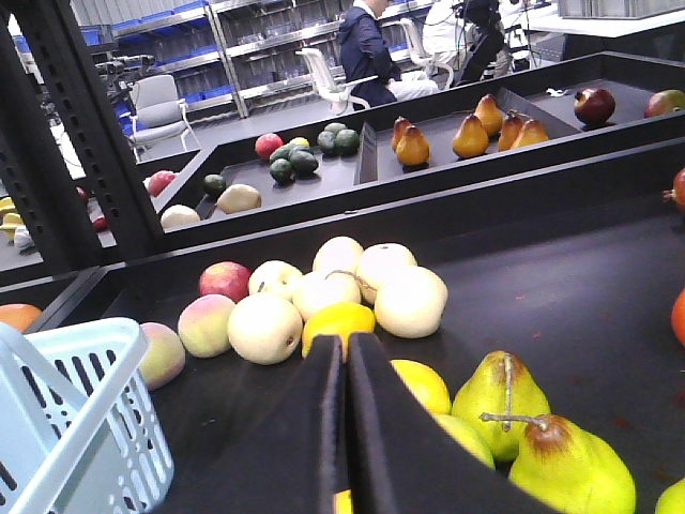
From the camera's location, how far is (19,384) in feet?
1.605

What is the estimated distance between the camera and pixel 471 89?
1.528 meters

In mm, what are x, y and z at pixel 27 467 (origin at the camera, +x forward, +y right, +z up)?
(508, -297, -217)

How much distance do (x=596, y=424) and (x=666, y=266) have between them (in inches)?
10.79

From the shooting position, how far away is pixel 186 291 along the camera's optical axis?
34.02 inches

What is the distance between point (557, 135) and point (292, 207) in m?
0.550

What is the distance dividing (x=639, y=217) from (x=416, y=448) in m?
0.778

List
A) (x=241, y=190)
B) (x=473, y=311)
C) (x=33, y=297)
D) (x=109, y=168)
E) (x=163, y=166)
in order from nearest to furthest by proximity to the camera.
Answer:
(x=473, y=311), (x=109, y=168), (x=33, y=297), (x=241, y=190), (x=163, y=166)

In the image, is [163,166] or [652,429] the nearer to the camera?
[652,429]

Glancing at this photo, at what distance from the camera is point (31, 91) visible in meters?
0.830

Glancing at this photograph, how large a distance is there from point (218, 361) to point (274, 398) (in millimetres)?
124

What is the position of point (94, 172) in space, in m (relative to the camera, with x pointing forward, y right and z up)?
(0.820, -0.376, 0.103)

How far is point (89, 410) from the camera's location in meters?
0.355

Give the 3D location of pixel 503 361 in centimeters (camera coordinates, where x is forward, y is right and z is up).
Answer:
(40.5, 12.5, -9.2)

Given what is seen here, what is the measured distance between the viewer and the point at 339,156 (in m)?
1.420

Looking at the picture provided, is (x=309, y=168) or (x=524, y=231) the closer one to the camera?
(x=524, y=231)

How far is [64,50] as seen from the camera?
0.760 metres

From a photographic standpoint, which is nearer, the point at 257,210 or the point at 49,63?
the point at 49,63

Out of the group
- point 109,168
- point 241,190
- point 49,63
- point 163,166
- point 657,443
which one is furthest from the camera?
point 163,166

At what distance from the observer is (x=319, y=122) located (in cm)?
157.0

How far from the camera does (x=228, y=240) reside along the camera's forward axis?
0.843 metres

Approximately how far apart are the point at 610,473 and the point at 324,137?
1.214 metres

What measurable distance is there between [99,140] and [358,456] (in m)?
0.827
